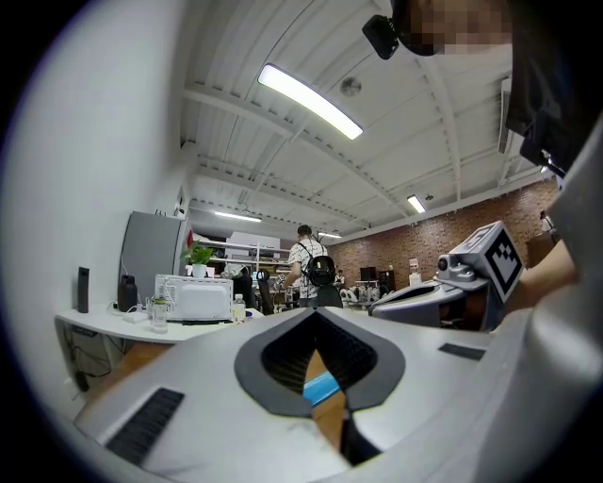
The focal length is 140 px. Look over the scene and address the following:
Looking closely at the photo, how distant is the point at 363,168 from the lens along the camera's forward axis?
7.639 feet

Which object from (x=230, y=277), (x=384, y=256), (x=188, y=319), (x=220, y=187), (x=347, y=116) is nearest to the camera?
(x=188, y=319)

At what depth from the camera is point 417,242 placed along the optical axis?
12.001 ft

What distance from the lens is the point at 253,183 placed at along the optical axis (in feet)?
8.468

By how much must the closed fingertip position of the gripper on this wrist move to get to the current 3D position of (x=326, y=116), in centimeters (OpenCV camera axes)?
(14.0, -121.1, 100.2)

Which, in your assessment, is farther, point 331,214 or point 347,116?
point 331,214

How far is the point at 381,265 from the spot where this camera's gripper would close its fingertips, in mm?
4896

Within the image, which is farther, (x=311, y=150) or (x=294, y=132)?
(x=311, y=150)

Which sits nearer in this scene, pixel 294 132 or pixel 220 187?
pixel 294 132

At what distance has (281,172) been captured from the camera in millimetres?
2415

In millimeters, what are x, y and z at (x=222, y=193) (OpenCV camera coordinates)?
(-1992, -996, 2848)

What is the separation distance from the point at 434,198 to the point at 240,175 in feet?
15.423

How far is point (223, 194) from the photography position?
9.468ft

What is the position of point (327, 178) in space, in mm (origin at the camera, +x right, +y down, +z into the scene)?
(319, -1139, 2618)

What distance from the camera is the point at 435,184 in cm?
249.8

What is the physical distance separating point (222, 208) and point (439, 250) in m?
6.066

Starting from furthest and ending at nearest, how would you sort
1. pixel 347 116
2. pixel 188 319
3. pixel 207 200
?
1. pixel 207 200
2. pixel 347 116
3. pixel 188 319

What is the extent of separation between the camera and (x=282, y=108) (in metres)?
1.287

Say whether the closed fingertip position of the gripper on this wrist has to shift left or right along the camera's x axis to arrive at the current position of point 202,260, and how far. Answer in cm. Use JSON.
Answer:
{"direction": "left", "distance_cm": 68.9}

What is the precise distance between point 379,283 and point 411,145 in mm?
3827

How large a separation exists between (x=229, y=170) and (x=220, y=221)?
6.082 ft

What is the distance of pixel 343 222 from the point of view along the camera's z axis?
4.426m

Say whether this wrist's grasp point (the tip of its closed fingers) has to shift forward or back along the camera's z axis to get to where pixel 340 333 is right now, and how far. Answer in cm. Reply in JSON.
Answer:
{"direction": "back", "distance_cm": 3.4}

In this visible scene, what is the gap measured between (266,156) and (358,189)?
1.980m

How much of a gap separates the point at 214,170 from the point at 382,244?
4910 millimetres

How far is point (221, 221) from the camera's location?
3569mm

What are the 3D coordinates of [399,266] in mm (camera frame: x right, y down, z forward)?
(2729, 893, 3962)
